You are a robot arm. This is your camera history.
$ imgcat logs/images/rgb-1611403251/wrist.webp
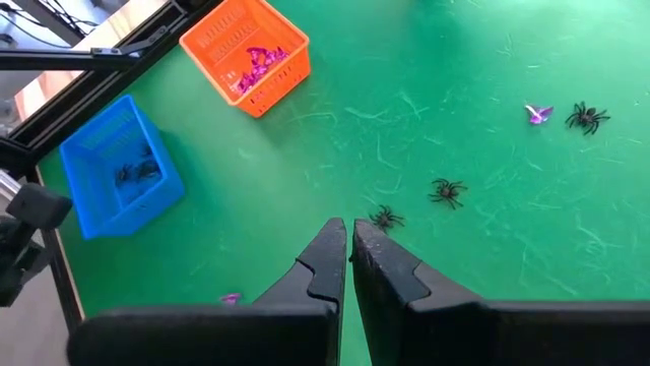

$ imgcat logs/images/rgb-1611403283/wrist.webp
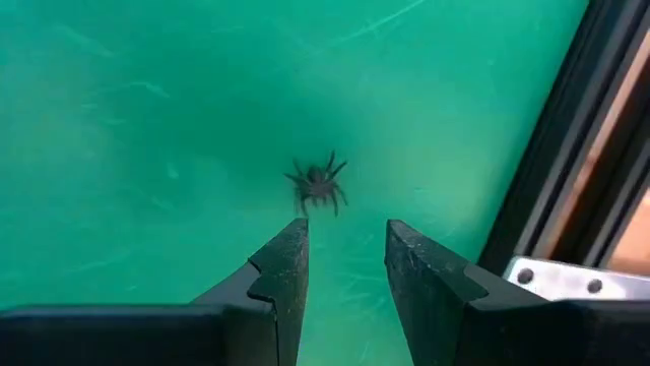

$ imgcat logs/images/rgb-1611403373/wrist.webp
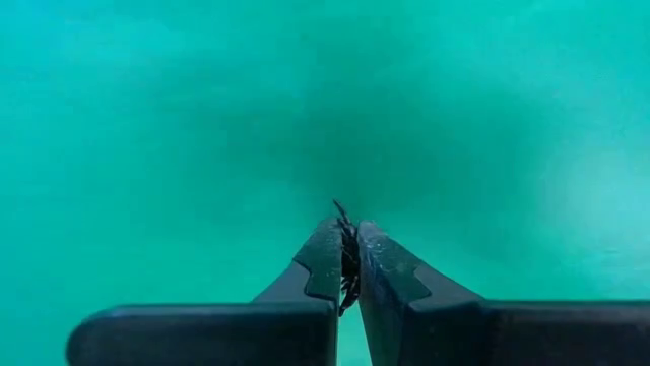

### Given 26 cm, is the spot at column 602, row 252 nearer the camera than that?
yes

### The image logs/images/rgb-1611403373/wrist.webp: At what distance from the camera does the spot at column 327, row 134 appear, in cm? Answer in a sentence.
It's 10.7 cm away.

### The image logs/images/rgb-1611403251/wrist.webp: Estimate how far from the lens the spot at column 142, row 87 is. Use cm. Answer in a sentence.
It's roughly 49.8 cm from the lens.

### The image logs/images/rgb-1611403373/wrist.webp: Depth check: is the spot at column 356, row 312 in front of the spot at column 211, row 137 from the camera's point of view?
no

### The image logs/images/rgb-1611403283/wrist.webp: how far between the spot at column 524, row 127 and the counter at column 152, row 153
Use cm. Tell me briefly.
approx 18.7 cm

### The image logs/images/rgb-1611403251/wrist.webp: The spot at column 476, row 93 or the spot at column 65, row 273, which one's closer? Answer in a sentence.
The spot at column 476, row 93 is closer to the camera.

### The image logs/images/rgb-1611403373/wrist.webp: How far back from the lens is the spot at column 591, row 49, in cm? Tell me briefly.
Looks like 9.0 cm.

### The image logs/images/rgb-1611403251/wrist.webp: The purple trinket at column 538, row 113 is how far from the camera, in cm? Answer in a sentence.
It's about 31.8 cm away.

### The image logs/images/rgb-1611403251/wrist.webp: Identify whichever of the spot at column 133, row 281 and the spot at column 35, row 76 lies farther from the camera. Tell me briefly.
Farther: the spot at column 35, row 76

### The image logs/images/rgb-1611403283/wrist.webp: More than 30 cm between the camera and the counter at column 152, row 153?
no

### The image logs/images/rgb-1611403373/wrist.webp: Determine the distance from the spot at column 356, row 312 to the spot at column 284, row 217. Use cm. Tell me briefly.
5.0 cm or so.

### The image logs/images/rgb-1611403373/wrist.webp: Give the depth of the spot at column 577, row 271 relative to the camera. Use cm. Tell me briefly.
Roughly 11.6 cm.

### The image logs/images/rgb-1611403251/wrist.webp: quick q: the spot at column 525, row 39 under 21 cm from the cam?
no

